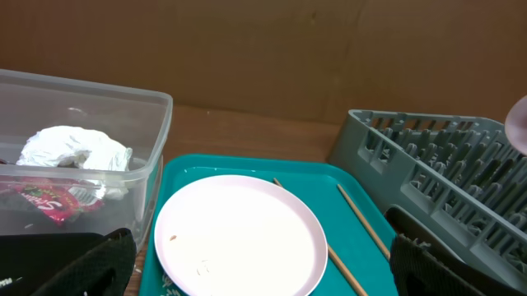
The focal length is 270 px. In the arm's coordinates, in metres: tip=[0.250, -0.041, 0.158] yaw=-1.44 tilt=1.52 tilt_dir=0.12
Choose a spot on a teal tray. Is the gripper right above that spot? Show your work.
Teal tray: at (310, 179)
Going straight down, the gripper lands: below the picture
Gap right in the picture ≈ 0.115 m
Gap up in the picture ≈ 0.293 m
Picture right, in the arm's axes = (cos(yaw), sin(yaw)) = (cos(-1.44), sin(-1.44)) = (0.130, -0.991)
Picture up, in the arm's axes = (-sin(yaw), cos(yaw)) = (0.991, 0.130)
Move = gap right × picture right + gap up × picture up = 0.115 × (0.130, -0.991) + 0.293 × (0.991, 0.130) = (0.305, -0.076) m
Target = tip + move = (0.250, -0.041) + (0.305, -0.076) = (0.555, -0.117) m
Length of the move = √(0.305² + (-0.076)²) = 0.314 m
Lined up (within 0.02 m)? 0.314 ≥ 0.02, so no
